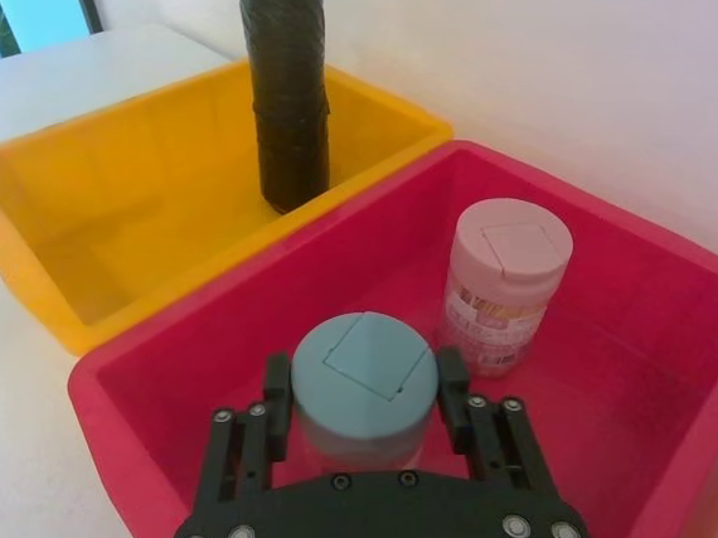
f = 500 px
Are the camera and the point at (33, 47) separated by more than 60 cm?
Yes.

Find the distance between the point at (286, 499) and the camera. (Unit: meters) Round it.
0.11 m.

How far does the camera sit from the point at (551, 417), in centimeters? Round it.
24 cm.

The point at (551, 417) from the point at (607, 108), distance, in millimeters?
173 mm.

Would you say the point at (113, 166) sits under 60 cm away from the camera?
Yes.

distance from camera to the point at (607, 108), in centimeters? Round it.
28 cm.

